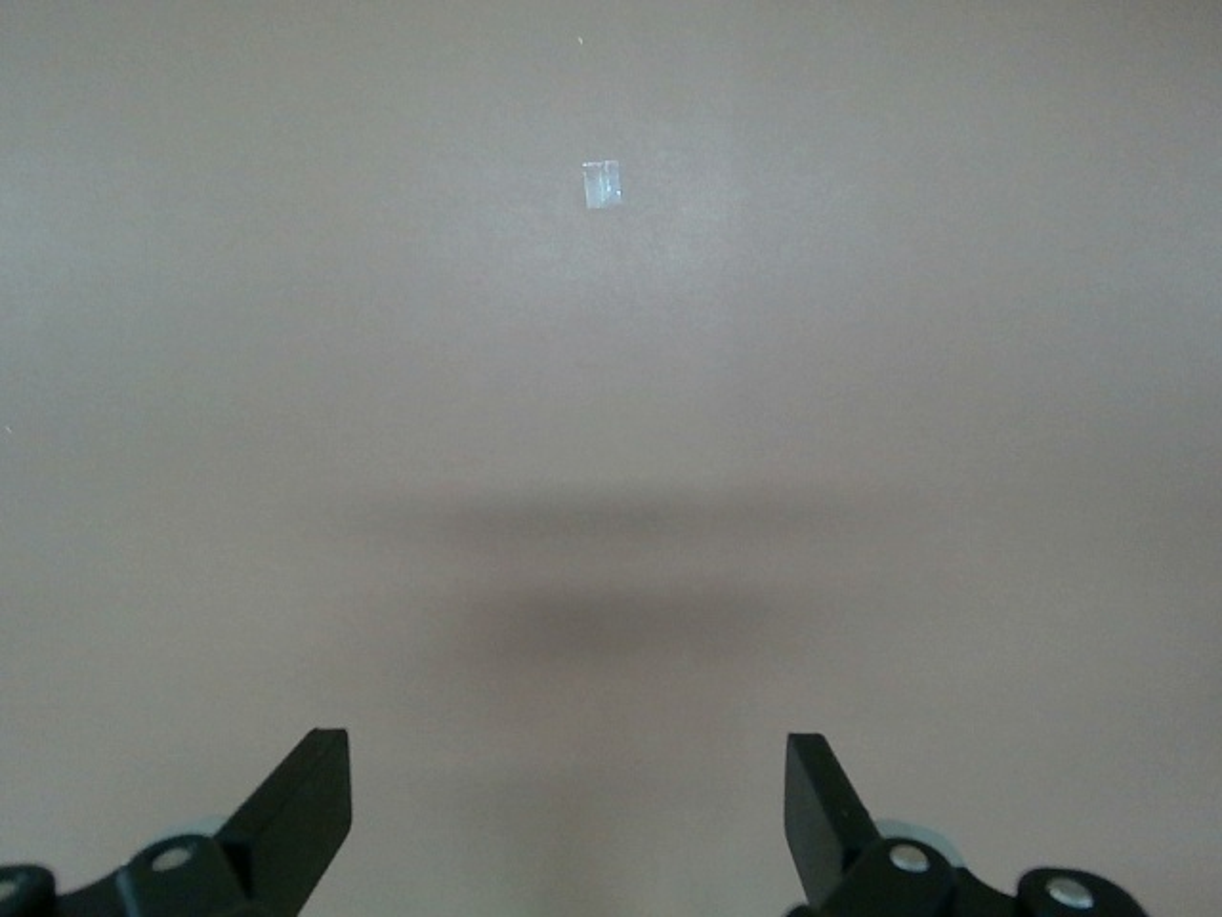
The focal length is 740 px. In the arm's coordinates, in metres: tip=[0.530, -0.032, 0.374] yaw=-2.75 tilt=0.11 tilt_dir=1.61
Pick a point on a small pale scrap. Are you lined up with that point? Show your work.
Small pale scrap: at (604, 195)
Going straight down, the gripper lands at: (624, 449)
Error right in the picture ~ -0.011 m
Error up in the picture ~ 0.178 m
Picture right, in the arm's axes = (cos(yaw), sin(yaw)) = (cos(-2.75), sin(-2.75)) = (-0.924, -0.382)
Picture up, in the arm's axes = (-sin(yaw), cos(yaw)) = (0.382, -0.924)
Move = error right * picture right + error up * picture up = -0.011 * (-0.924, -0.382) + 0.178 * (0.382, -0.924) = (0.078, -0.160) m
Target = tip + move = (0.530, -0.032) + (0.078, -0.160) = (0.608, -0.192) m
Length of the move = sqrt(0.078**2 + (-0.160)**2) = 0.178 m
Lined up (within 0.02 m)? 0.178 >= 0.02, so no
